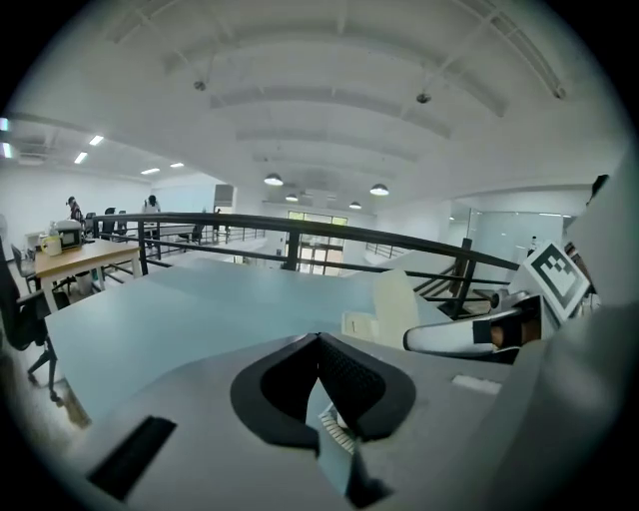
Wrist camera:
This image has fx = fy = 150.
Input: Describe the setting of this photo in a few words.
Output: A bright, open indoor office space
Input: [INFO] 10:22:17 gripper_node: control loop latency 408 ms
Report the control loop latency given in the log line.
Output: The control loop latency is 408 ms.
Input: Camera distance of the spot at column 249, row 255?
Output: 0.99 m.
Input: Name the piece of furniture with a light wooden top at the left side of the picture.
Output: A table
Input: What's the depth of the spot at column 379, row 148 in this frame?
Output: 4.04 m.
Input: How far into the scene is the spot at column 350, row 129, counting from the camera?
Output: 3.50 m.
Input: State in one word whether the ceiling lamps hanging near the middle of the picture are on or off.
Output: On
